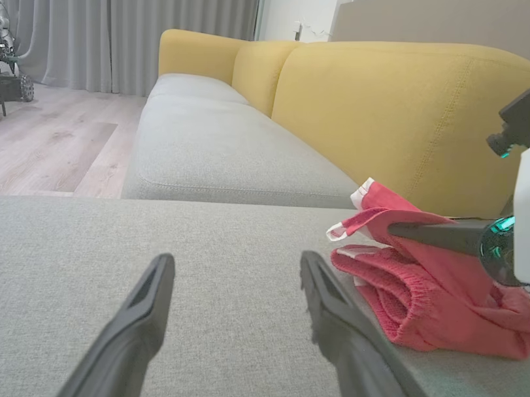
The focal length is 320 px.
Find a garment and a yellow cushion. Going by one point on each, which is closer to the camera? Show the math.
Garment: pixel (442, 307), depth ~ 25.1 cm
Yellow cushion: pixel (390, 105), depth ~ 76.9 cm
Depths: 25.1 < 76.9
Closer: garment
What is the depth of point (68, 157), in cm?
163.3
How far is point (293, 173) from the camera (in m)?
0.74
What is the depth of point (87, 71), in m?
3.40
